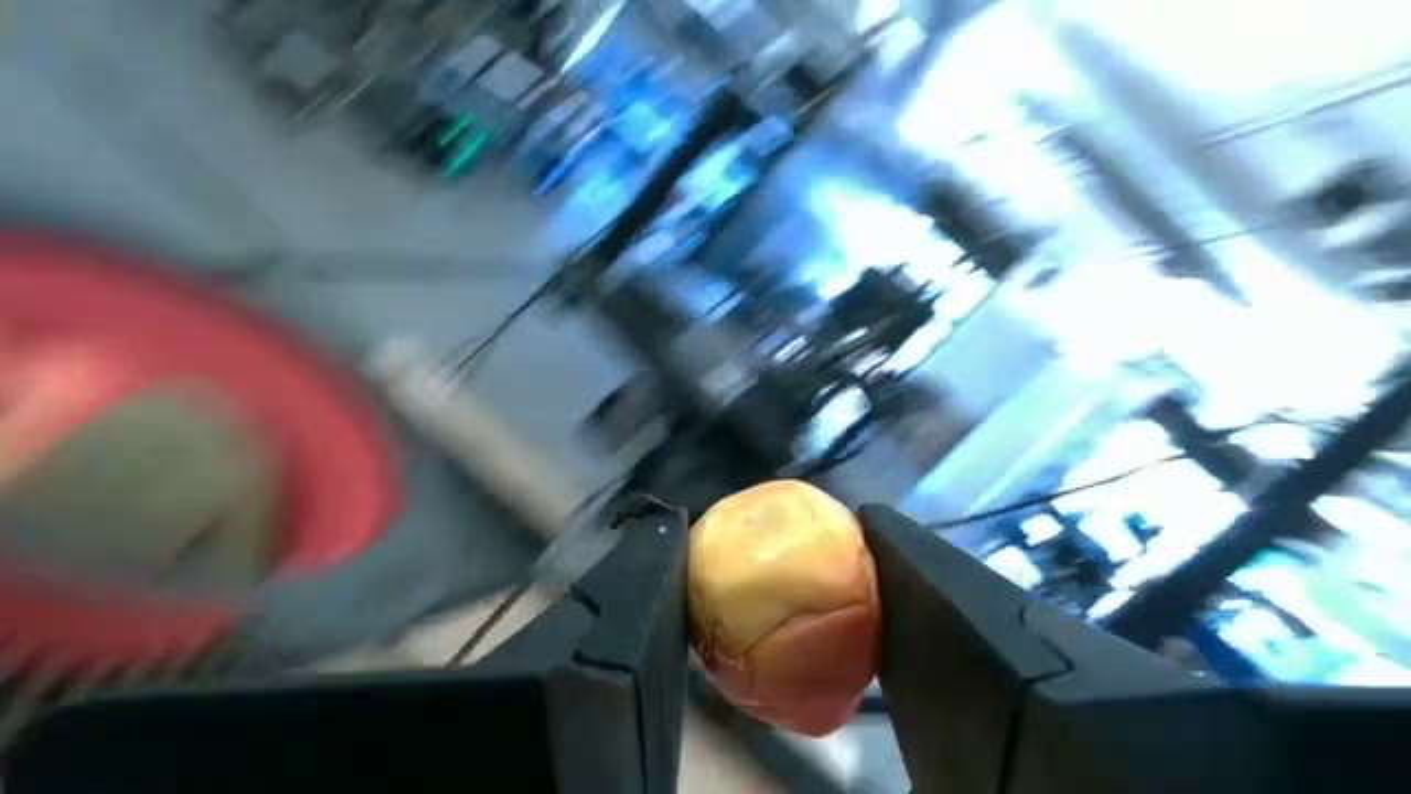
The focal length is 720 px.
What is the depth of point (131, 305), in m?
0.308
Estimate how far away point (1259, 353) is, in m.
3.702
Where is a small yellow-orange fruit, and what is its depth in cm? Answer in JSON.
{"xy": [777, 601], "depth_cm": 8.6}
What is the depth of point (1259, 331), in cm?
368.3
